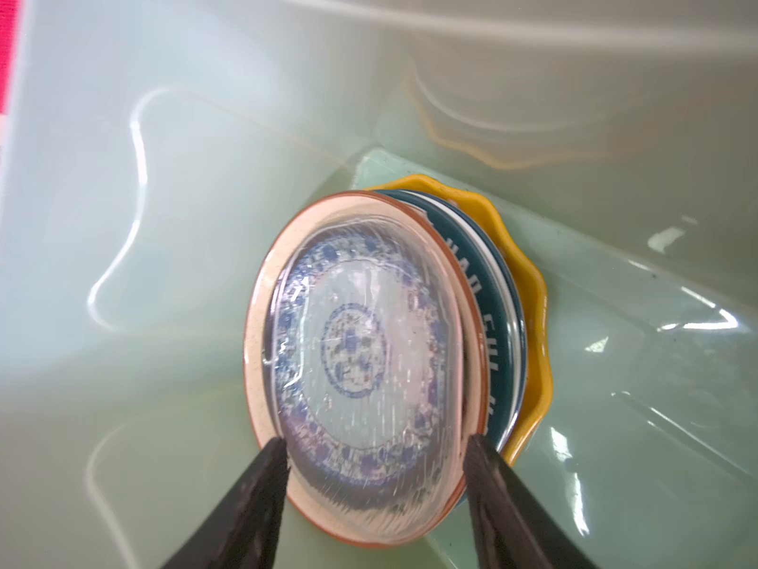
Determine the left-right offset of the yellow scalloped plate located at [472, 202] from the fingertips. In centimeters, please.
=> Right by 5.9 centimeters.
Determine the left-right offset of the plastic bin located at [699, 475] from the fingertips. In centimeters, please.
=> Right by 14.2 centimeters.
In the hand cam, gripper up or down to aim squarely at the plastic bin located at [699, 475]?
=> Down.
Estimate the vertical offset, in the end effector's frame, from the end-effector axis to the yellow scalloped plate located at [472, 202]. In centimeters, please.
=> Up by 3.8 centimeters.
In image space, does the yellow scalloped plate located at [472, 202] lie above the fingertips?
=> Yes.
